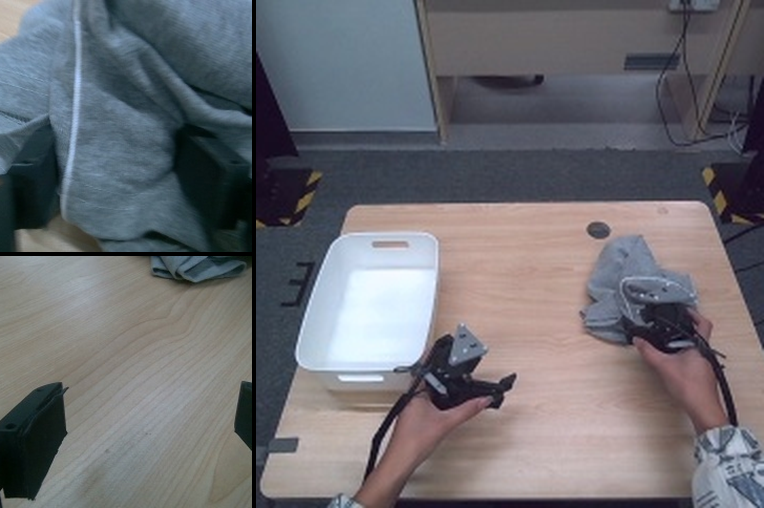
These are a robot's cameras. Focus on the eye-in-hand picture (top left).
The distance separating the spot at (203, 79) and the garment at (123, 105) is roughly 1.2in.
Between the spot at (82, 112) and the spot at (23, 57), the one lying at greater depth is the spot at (23, 57).
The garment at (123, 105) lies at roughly 3.6in from the camera.
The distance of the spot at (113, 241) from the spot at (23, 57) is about 3.8in.
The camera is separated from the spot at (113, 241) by 3.5in.
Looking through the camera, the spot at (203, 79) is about 3.6in away.
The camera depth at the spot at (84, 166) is 3.4in.
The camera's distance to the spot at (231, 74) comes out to 3.5in.
